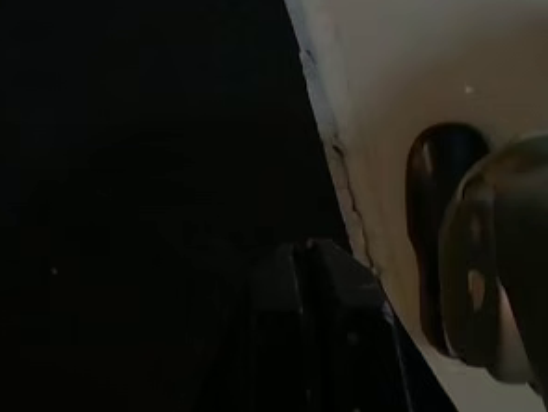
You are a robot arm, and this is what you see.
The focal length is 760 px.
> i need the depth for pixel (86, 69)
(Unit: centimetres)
roughly 63.6 cm
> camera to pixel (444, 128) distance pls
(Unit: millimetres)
roughly 595 mm
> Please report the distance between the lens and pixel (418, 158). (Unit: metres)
roughly 0.598 m
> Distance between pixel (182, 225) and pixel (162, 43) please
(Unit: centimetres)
roughly 15.7 cm
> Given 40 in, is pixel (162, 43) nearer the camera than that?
yep
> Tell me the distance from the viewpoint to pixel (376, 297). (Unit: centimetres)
roughly 8.7 cm
